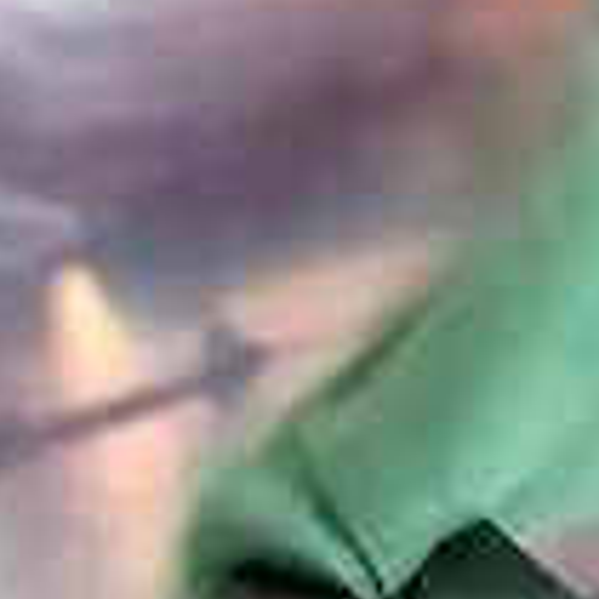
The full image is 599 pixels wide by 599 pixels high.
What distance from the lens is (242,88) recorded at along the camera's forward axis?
18.53 inches

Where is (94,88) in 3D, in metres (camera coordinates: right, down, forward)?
(-0.064, -0.066, 0.435)

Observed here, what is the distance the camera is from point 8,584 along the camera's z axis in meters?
0.429

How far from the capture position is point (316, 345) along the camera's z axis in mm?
500

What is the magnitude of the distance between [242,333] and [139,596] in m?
0.095

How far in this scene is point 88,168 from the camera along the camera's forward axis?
0.437 metres

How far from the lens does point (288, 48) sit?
1.578 ft

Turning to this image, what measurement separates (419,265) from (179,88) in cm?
12.6

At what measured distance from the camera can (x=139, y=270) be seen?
45.1 centimetres

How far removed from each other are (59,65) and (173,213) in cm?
6.2

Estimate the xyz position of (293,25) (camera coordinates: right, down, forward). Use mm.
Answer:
(-2, -96, 481)

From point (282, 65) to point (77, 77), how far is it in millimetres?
81

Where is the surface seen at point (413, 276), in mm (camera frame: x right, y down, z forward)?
(44, -9, 527)

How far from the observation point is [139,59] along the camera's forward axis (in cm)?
44.4

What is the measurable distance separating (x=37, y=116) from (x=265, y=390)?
0.417 ft

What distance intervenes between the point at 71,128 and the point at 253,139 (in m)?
0.071

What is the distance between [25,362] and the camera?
1.408ft

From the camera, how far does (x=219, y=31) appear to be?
1.516 ft
